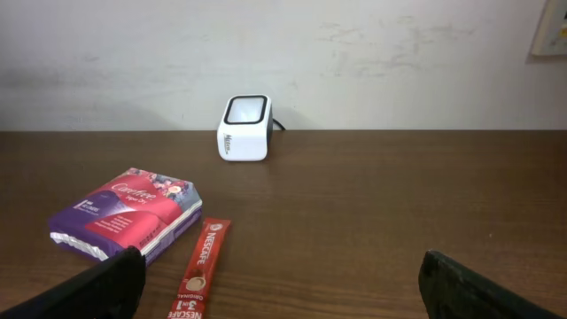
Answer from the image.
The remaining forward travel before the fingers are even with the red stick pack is 16cm.
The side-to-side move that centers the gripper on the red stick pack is 9cm left.
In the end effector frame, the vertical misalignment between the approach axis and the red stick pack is 16cm down.
